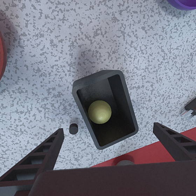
Given the ball located at [99, 112] and the charger located at [190, 109], return the one farther from the camera. Format: JSON
Answer: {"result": "charger"}
Does the camera see point [140, 72] at a greater distance than point [17, 13]? Format: JSON
Answer: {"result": true}
How far are the bin located at [117, 101] and the charger located at [190, 109] from each other, in mm? Format: JSON
Answer: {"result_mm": 169}
What is the distance between the camera and the cap located at [73, 129], in mm? Format: JSON
Answer: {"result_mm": 200}
Given 180 millimeters, is point [86, 165] nearer the camera than that? Format: JSON
Answer: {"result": false}
What depth would a depth sensor at the camera report for point [127, 116], in mm? Format: JSON
Answer: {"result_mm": 173}
Depth estimate for the bin located at [117, 101], please. Report lengths in mm. Format: JSON
Answer: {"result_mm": 198}
I want to know how far point [113, 56] is from the camera. Report lengths in mm. Format: JSON
Answer: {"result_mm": 196}
